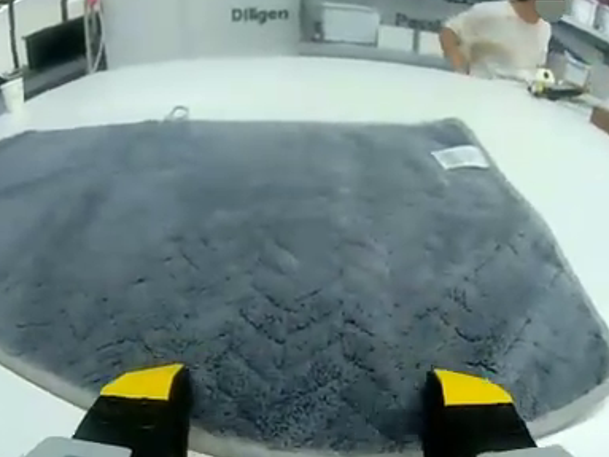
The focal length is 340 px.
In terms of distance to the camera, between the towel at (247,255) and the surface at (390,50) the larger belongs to the surface at (390,50).
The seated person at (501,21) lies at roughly 99 cm from the camera.
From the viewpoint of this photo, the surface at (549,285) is 17 cm away.
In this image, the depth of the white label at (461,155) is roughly 31 cm.
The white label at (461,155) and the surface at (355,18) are 212 cm apart.
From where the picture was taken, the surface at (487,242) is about 20 cm away.
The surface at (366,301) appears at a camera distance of 16 cm.
